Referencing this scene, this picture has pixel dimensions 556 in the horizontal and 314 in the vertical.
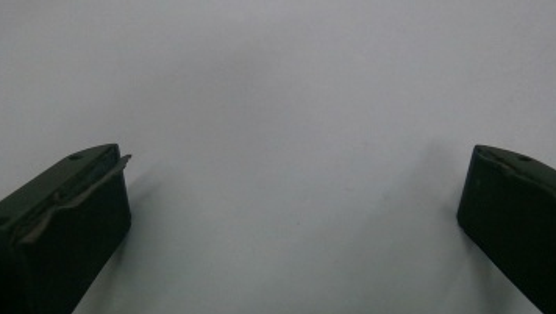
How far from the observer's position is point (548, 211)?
0.208ft

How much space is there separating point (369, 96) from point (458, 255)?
5.4 centimetres

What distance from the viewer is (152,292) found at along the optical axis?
8.5 centimetres

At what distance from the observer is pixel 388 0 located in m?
0.13

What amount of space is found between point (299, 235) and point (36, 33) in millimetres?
115

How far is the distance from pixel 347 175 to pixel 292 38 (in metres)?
0.05

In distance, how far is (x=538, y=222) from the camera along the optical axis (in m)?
0.07

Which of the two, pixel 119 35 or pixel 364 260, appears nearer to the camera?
pixel 364 260

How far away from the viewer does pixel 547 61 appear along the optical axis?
12.1 centimetres

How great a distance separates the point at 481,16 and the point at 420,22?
2.4 centimetres

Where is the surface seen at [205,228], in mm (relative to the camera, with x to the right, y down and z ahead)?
(-20, 20, 92)

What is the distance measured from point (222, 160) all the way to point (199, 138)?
0.01 m

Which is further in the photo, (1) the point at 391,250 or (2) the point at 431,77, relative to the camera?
(2) the point at 431,77

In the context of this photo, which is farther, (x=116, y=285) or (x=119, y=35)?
(x=119, y=35)

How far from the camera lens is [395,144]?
0.344ft

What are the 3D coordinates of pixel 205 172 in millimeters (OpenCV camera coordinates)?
(-21, 5, 98)

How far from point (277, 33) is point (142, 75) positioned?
4.9 centimetres

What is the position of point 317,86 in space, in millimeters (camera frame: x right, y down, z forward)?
(13, -23, 112)

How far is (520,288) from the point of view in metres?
0.07

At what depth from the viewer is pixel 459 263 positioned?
91 millimetres

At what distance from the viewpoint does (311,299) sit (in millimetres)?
86
